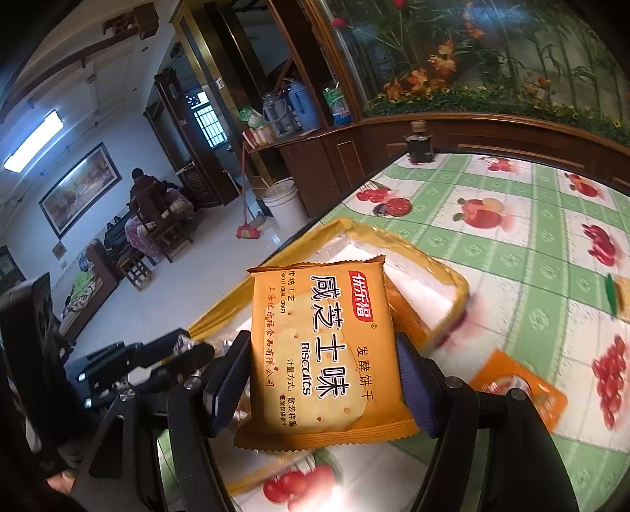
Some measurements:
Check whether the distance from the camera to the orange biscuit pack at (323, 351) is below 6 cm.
nope
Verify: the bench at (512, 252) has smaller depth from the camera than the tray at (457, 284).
nope
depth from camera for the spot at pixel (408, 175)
about 43.7 cm
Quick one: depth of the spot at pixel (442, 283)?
about 20.9 cm
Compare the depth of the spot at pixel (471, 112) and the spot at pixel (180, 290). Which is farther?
the spot at pixel (180, 290)
